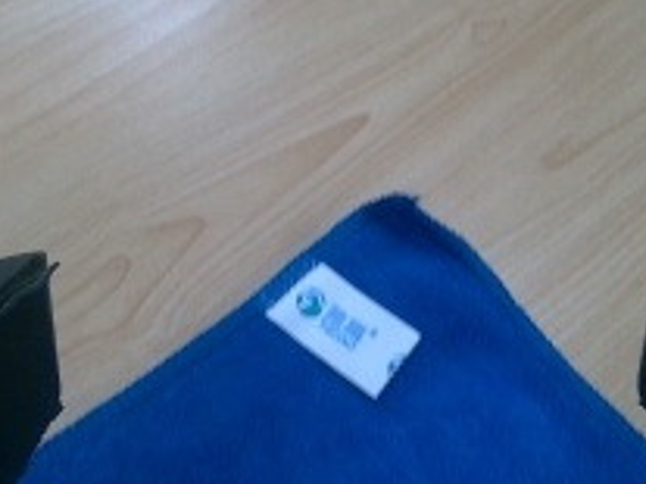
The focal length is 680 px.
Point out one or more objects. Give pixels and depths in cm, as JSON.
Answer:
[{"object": "small white label", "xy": [338, 329], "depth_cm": 18.7}]

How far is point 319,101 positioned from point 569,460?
0.137 meters

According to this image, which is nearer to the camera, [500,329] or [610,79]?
[500,329]

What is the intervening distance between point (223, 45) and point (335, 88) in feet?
0.147

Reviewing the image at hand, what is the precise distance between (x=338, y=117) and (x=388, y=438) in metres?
0.113

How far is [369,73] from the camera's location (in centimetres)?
25.0

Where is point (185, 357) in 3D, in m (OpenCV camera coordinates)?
(-0.036, 0.030, 0.176)

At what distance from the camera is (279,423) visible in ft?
0.562

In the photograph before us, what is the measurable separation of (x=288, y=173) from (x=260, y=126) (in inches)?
0.85

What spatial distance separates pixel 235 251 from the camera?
0.653ft

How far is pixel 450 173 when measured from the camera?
0.229 metres

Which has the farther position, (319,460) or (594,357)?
(594,357)

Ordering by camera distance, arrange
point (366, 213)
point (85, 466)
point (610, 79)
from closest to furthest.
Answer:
point (85, 466) < point (366, 213) < point (610, 79)

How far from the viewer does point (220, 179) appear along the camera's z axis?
21.3 cm

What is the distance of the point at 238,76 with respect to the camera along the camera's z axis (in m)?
0.239

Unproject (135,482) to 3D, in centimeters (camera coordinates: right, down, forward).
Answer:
(-4.5, 5.7, 15.7)

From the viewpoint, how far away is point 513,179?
0.763 feet

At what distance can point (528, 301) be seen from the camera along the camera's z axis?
206 mm
